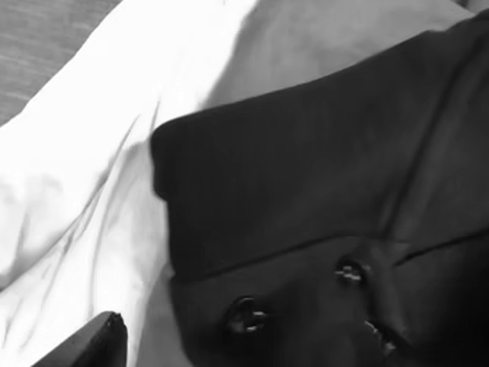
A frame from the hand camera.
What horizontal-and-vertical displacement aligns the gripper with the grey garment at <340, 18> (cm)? 4.2 centimetres to the right, 4.6 centimetres up
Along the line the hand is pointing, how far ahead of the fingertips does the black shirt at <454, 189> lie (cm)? approximately 6.4 centimetres
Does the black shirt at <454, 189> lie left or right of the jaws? right
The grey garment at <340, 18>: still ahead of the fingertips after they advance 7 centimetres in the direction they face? yes
